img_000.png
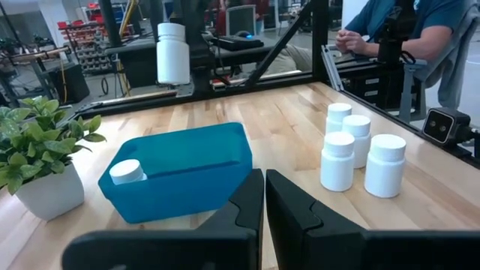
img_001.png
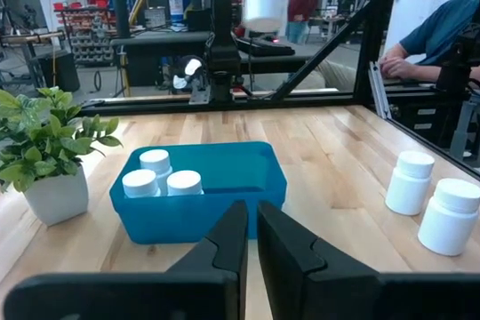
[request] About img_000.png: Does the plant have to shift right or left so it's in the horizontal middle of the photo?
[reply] right
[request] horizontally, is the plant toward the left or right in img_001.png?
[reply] left
